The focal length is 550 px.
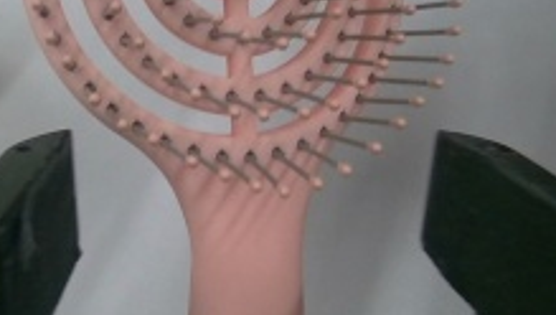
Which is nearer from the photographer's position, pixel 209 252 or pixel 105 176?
pixel 209 252

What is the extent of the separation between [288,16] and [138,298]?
12.3 centimetres

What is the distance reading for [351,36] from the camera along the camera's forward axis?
0.091 metres

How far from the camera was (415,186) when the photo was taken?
0.209 meters

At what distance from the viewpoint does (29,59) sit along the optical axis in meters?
0.223

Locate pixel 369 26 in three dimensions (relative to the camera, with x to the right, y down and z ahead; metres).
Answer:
(0.014, -0.021, 0.092)

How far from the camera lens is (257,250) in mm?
94

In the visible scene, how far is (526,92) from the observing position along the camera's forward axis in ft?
0.771

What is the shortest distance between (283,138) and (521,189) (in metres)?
0.036

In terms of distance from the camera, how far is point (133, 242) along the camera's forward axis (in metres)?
0.187

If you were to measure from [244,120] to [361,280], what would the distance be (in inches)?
4.48

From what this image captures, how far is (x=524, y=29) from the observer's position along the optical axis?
252 mm

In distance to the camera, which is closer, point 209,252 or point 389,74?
point 209,252

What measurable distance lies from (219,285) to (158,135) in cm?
2.8

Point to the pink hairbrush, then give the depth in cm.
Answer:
[244,110], 9.1 cm

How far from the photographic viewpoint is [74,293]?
0.579 ft

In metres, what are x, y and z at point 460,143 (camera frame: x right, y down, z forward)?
(0.031, -0.002, 0.100)
